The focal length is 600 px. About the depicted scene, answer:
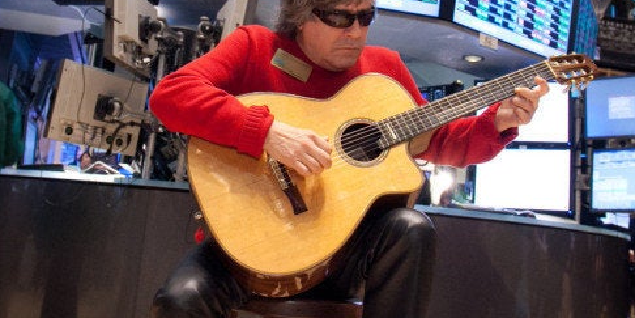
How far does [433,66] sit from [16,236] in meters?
3.87

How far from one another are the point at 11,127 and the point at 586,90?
12.4ft

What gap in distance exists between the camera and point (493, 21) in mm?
4522

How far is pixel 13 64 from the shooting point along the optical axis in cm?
630

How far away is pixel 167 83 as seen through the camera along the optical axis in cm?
173

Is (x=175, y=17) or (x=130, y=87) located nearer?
(x=130, y=87)

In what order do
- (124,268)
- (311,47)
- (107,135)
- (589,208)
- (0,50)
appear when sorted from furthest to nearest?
(0,50) → (589,208) → (107,135) → (124,268) → (311,47)

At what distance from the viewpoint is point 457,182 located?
4.50 metres

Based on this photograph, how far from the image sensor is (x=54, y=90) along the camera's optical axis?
3.04m

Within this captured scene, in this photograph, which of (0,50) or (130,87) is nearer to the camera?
(130,87)

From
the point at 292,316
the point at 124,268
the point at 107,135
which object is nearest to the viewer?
the point at 292,316

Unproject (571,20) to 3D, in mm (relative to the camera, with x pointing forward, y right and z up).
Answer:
(5018, 2120, 1156)

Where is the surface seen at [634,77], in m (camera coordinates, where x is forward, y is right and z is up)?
(4.33, 2.28, 0.58)

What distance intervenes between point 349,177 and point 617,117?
11.1 feet

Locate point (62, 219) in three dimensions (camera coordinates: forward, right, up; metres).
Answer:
(2.75, -1.16, -0.27)

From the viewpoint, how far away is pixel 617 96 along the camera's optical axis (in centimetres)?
434

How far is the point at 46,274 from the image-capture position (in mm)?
2713

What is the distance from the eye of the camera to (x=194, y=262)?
157 centimetres

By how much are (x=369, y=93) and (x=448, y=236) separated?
112 centimetres

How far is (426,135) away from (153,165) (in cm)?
186

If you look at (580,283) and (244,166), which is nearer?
(244,166)

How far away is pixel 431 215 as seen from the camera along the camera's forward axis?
8.94ft

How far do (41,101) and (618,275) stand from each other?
3.67m
